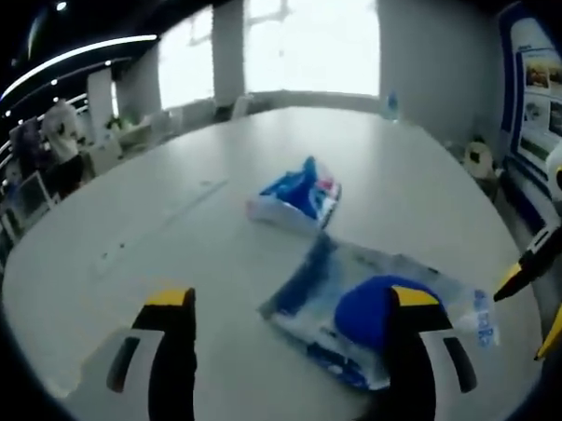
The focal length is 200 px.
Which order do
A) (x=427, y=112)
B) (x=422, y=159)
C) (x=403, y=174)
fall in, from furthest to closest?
(x=427, y=112)
(x=422, y=159)
(x=403, y=174)

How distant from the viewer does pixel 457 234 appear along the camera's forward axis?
20.0 centimetres

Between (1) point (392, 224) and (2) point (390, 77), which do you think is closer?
(1) point (392, 224)

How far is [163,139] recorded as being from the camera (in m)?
1.96

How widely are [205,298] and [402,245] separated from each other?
0.22 m

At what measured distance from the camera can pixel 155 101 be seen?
10.535 ft

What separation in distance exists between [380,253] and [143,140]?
319.2cm

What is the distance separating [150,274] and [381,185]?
37.8 centimetres

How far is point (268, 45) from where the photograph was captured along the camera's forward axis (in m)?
1.83

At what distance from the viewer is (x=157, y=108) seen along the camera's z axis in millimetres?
3290

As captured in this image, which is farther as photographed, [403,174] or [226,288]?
[403,174]

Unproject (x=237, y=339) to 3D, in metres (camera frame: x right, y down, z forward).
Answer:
(-0.035, 0.099, 0.127)

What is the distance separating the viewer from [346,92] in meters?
1.81

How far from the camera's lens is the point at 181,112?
1.79 m

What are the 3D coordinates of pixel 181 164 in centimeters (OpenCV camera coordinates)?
(-26.5, -12.0, 46.8)

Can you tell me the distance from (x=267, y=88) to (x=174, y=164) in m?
2.24

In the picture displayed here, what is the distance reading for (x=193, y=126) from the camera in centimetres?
193.0

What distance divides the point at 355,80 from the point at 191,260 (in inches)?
88.62

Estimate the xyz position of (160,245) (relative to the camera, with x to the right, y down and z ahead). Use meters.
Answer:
(-0.154, 0.045, 0.217)

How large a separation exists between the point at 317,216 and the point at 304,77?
7.536ft

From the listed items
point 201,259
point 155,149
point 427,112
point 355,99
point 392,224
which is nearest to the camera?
point 201,259

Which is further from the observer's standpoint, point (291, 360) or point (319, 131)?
point (319, 131)

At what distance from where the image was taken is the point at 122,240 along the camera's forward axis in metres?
0.22
